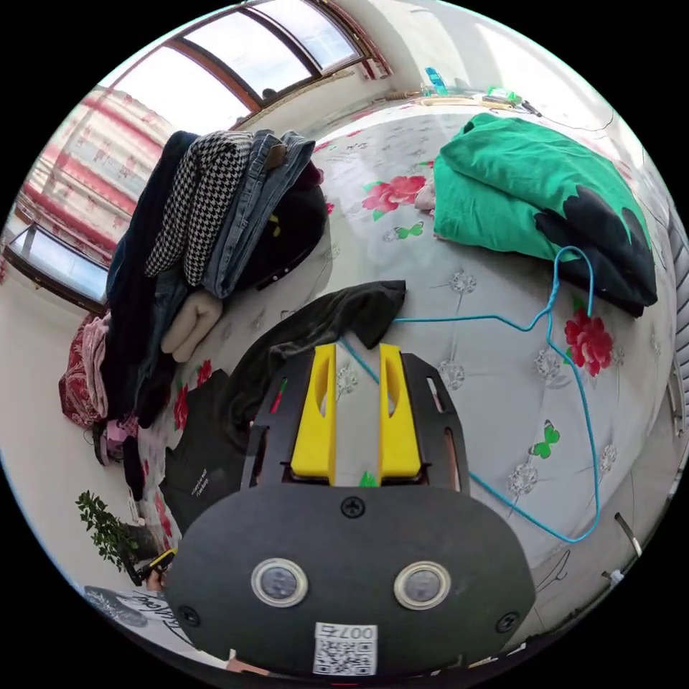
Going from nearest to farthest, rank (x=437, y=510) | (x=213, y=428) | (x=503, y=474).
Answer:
(x=437, y=510)
(x=503, y=474)
(x=213, y=428)

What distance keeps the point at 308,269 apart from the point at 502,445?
1.222 feet

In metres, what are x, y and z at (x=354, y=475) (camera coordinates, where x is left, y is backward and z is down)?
(-0.009, -0.196, 0.135)

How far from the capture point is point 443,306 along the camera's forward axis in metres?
0.213

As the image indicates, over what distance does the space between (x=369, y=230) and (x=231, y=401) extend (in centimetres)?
35.7

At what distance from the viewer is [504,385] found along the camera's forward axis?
160 mm

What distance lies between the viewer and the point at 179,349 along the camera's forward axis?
0.432 m

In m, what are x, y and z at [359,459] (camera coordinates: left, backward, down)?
(-0.014, -0.200, 0.117)

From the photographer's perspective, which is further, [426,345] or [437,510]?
[426,345]

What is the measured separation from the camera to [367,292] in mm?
211

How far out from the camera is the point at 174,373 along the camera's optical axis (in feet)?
1.697

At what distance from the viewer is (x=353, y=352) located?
24.3 cm

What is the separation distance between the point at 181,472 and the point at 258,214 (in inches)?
24.02

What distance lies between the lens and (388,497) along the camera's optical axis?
46 millimetres

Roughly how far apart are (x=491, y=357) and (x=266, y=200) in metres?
0.372

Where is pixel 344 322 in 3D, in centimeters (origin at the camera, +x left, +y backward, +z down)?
(0.3, -24.2, -3.5)

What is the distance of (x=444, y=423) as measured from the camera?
0.071 meters

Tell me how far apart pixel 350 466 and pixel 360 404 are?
71 millimetres

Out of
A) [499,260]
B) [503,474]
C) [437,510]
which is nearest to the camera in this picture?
[437,510]

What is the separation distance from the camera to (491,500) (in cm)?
12.8

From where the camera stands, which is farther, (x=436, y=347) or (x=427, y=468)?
(x=436, y=347)

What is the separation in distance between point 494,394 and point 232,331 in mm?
462

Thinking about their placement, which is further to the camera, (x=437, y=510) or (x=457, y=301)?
(x=457, y=301)
